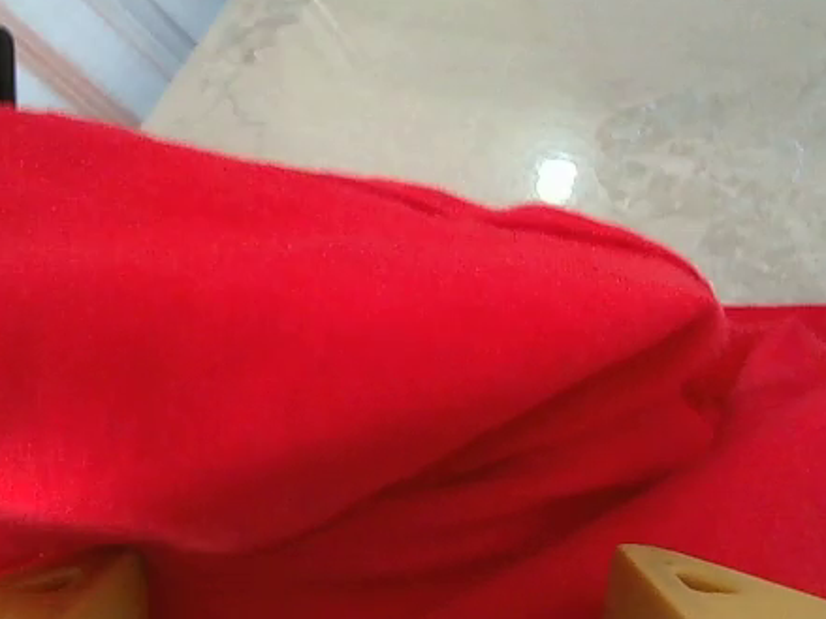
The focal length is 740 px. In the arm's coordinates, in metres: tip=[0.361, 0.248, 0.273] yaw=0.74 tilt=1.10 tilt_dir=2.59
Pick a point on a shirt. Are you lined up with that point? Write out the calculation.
Shirt: at (301, 396)
Where the gripper would land if lowered straight down: (375, 580)
Error right in the picture ≈ 0.008 m (measured parallel to the ground, though from here the point appears left of the landing spot)
Error up in the picture ≈ 0.010 m
Picture right, in the arm's axes = (cos(yaw), sin(yaw)) = (cos(0.74), sin(0.74)) = (0.738, 0.674)
Picture up, in the arm's axes = (-sin(yaw), cos(yaw)) = (-0.674, 0.738)
Move = error right × picture right + error up × picture up = 0.008 × (0.738, 0.674) + 0.010 × (-0.674, 0.738) = (-0.001, 0.013) m
New position = tip + move = (0.361, 0.248) + (-0.001, 0.013) = (0.360, 0.261) m
Length of the move = √((-0.001)² + 0.013²) = 0.013 m
Lined up (within 0.02 m)? 0.013 < 0.02, so yes
